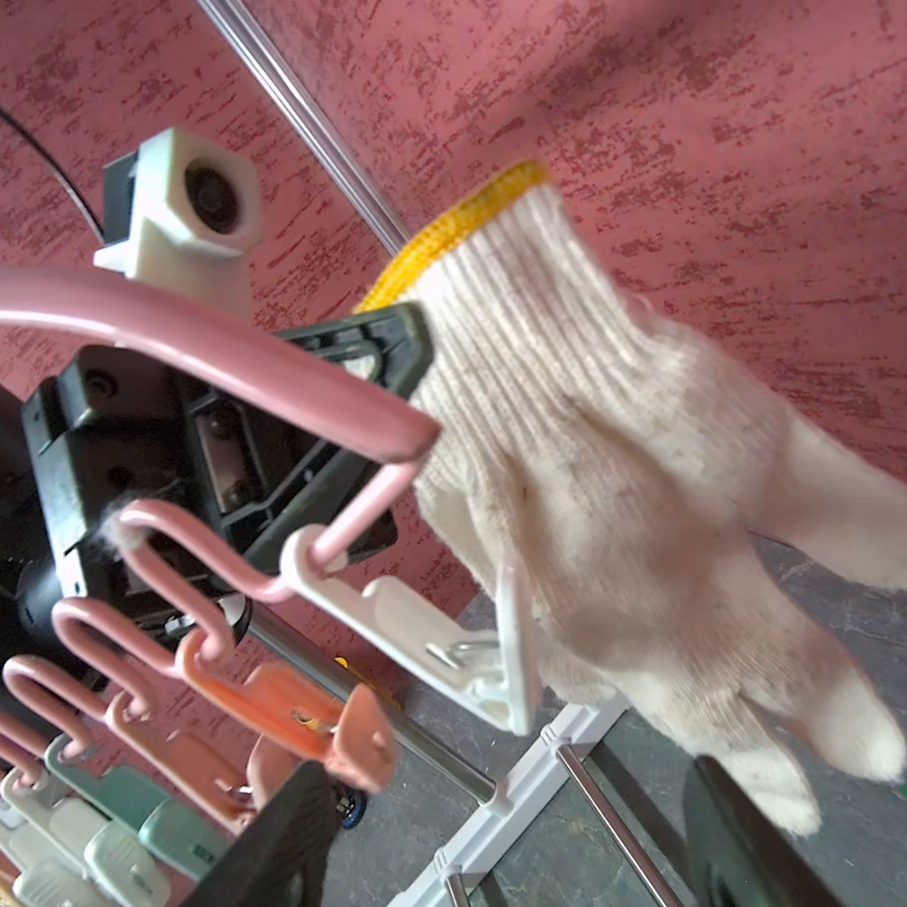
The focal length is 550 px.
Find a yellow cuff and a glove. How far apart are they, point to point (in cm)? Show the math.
Yellow cuff: at (509, 185), depth ≈ 12.4 cm
Glove: at (619, 451), depth ≈ 13.2 cm
Difference in the image plane ≈ 6.1 cm
Depth difference = 13.2 - 12.4 = 0.8 cm
Straight-line distance = √(difference in the image plane² + depth difference²) = √(6.1² + 0.8²) = 6.2 cm
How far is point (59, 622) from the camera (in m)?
0.14
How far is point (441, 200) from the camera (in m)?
0.65
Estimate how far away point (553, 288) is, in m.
0.13
